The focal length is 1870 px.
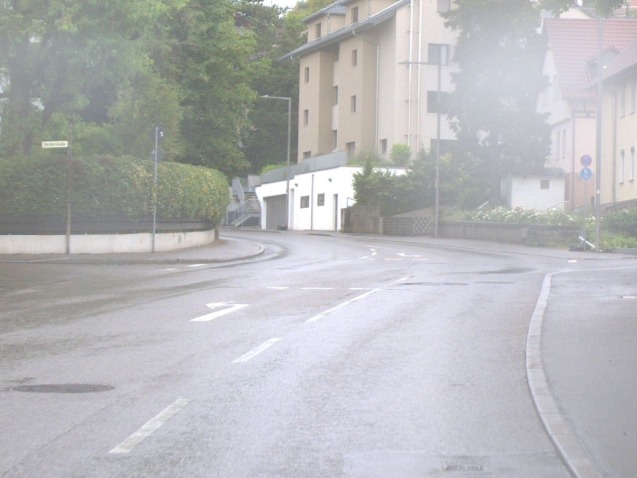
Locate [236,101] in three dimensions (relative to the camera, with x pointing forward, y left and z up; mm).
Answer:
(72547, 3175, 5292)

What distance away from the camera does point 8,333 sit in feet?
66.3

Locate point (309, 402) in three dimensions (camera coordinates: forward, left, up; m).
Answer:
(13.67, 0.07, -1.18)

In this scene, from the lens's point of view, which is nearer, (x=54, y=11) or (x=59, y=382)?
(x=59, y=382)

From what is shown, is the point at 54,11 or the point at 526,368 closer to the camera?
the point at 526,368

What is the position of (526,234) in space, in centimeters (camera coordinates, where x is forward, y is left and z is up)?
(7626, -845, 19)

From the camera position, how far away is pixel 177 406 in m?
13.4

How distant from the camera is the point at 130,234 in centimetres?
4585

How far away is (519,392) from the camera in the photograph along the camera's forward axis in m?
14.4

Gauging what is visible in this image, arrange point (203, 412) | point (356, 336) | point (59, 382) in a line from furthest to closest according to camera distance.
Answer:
point (356, 336) → point (59, 382) → point (203, 412)

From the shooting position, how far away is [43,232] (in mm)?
44486

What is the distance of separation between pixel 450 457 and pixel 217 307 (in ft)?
47.9

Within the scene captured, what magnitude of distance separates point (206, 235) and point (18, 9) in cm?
1201

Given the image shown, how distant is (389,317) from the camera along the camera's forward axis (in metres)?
23.2

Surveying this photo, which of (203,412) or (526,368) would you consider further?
(526,368)

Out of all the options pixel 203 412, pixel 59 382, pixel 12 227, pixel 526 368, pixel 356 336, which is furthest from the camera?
pixel 12 227

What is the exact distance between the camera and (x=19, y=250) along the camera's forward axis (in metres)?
44.3

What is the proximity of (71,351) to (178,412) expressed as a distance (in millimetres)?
5521

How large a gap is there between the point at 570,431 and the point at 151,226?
35.7 meters

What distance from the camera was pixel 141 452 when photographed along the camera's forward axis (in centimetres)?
1093

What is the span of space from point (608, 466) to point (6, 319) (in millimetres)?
13544

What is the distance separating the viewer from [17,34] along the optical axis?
4571cm

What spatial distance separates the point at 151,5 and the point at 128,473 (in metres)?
36.8
